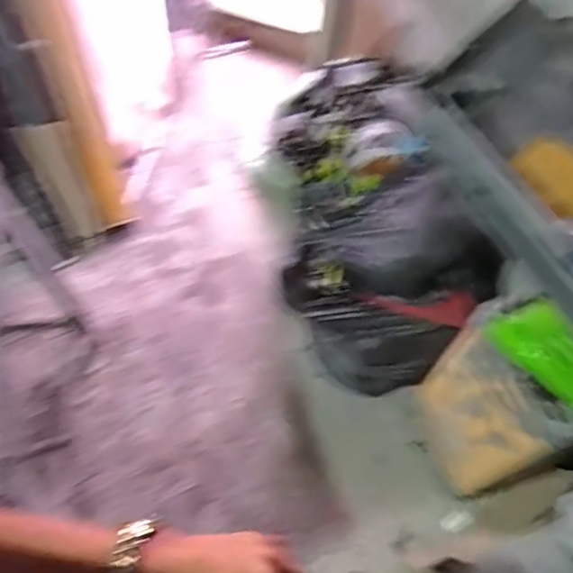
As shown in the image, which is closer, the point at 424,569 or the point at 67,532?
the point at 67,532

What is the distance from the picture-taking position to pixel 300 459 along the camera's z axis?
4.952 ft

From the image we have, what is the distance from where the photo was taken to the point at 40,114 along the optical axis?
6.182 ft

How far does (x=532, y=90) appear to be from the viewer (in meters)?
0.882

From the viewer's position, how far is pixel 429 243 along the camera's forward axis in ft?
4.594

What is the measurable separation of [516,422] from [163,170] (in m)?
1.687

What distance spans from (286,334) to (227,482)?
482 millimetres

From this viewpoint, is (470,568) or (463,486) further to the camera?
(463,486)

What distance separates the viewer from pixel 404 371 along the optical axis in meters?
1.559

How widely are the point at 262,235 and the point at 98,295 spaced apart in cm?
60.9

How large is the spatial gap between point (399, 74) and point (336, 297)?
73.2 cm

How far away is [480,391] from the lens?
1.187m

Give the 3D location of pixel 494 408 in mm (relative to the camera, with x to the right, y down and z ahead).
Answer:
(456, 268, 1129)

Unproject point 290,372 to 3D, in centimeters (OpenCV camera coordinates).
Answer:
(1.3, 27.3, 163.2)

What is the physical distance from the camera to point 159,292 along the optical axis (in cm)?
174.4

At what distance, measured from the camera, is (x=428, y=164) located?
4.759 ft

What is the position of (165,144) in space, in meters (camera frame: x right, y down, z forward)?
(-0.506, -0.593, 2.146)

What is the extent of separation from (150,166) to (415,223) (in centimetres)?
124.9

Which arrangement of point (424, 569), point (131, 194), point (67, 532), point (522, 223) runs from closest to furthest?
point (67, 532)
point (522, 223)
point (424, 569)
point (131, 194)

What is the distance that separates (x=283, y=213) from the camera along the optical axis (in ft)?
6.328

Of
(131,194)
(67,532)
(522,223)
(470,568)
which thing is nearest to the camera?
(67,532)

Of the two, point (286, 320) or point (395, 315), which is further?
point (286, 320)

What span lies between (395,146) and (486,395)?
737 mm
